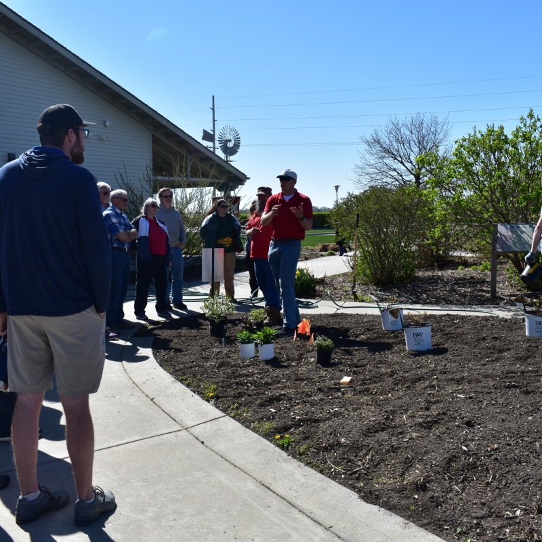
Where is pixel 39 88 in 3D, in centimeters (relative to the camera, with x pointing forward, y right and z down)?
(1573, -646, -510)

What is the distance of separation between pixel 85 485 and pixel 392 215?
29.5 ft

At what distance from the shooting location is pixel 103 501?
118 inches

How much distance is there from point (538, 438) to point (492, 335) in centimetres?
282

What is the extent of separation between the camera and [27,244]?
2789 millimetres

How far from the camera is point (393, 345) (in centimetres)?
611

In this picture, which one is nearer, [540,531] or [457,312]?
[540,531]

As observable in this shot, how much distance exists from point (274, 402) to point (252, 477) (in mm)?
1174

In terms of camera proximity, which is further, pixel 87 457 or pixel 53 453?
pixel 53 453

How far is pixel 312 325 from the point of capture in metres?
7.30

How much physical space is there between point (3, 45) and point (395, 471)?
15.8 m

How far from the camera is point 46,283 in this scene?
9.11ft

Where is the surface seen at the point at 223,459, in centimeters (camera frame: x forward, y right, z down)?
(367, -31, 122)

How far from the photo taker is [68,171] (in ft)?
9.15

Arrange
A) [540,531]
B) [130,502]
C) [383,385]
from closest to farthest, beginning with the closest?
[540,531]
[130,502]
[383,385]

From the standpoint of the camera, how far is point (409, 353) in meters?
5.70

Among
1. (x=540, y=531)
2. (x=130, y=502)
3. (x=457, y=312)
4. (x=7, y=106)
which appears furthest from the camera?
(x=7, y=106)

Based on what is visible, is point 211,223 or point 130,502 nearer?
point 130,502

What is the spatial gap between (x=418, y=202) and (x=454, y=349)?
19.9ft

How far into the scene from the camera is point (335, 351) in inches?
234

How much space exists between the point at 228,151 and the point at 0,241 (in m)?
27.5

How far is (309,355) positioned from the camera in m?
5.88

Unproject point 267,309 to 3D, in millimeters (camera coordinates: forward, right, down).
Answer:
(7539, -41, 512)
